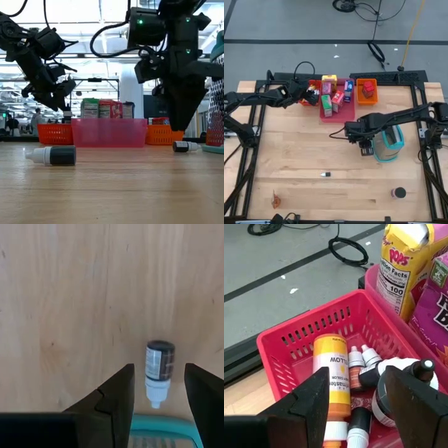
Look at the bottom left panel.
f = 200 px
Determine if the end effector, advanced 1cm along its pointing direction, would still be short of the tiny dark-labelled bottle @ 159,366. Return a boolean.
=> true
